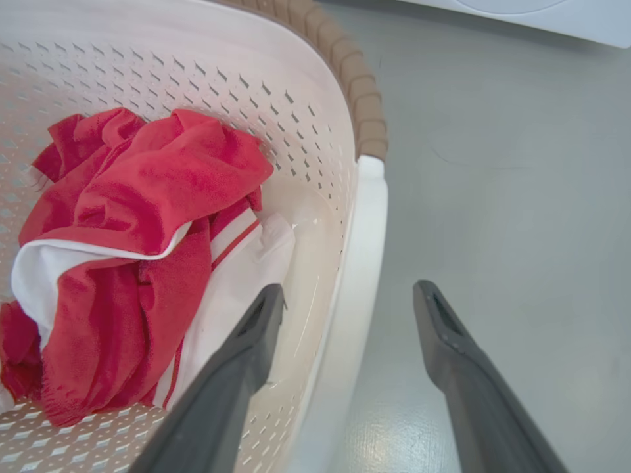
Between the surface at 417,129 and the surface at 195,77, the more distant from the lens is the surface at 417,129.
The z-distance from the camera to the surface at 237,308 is 214 millimeters.
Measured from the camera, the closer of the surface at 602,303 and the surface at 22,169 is the surface at 602,303.
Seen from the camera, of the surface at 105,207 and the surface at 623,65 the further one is the surface at 623,65.
